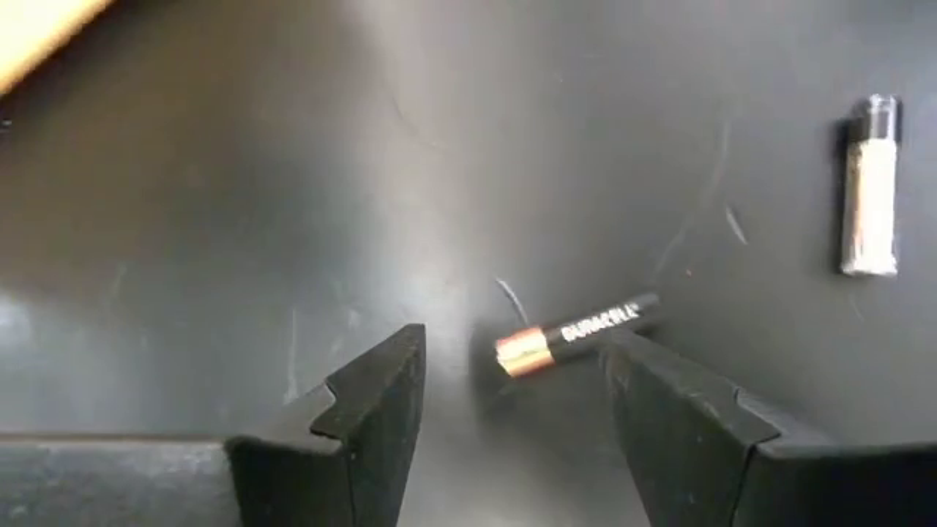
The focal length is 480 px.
If crop_x is updated from the black-and-copper battery at (576, 333)'s center x to the pale battery at (870, 191)'s center x, does the crop move toward the right or left? -> Right.
If I flick the pale battery at (870, 191) sideways toward whichever left-or-right border of the image is closest, does it go right or left? -> Right.
